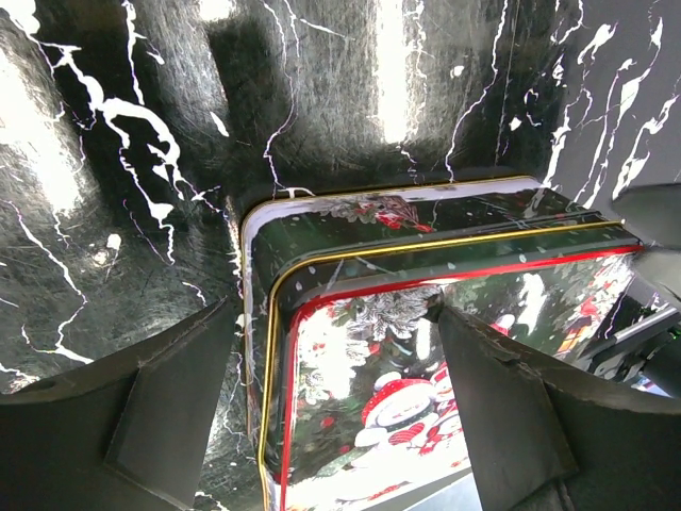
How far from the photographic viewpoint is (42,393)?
0.219 feet

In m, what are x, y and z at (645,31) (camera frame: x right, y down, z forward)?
(0.153, -0.115, 0.208)

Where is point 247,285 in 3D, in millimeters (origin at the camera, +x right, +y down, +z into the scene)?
(-41, 11, 178)

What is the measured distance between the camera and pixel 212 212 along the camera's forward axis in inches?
6.50

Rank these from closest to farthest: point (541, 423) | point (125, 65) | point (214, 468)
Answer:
point (541, 423) < point (125, 65) < point (214, 468)

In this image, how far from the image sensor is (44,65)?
11.9 centimetres

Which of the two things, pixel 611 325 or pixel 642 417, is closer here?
pixel 642 417

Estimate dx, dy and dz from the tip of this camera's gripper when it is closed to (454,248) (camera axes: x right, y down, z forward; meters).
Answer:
(0.043, -0.023, 0.003)

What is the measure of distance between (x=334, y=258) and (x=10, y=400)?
95 millimetres

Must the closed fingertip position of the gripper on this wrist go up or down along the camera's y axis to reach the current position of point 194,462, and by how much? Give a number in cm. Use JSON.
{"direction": "down", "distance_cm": 3.6}

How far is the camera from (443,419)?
0.199 m

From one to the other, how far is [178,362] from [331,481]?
12.4cm

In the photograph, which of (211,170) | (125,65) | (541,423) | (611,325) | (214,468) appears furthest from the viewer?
(611,325)

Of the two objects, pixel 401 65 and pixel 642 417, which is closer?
pixel 642 417

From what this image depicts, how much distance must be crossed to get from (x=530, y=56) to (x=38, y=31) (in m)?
0.188

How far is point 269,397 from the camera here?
0.518ft

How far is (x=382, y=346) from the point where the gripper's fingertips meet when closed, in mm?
20

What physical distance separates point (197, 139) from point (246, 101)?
2.2 centimetres

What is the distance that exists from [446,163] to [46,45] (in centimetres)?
16.0

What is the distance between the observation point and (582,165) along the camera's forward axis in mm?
245

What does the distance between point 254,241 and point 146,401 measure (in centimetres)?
8.4

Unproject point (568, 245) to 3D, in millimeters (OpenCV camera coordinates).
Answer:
(91, -6, 165)

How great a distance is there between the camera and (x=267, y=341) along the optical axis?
0.478ft

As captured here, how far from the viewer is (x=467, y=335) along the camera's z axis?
0.121 meters

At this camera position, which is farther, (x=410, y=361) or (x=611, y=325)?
(x=611, y=325)

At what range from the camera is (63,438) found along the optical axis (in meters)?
0.059

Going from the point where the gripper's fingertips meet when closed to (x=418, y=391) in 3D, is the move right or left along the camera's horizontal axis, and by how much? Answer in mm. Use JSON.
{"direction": "right", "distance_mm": 34}
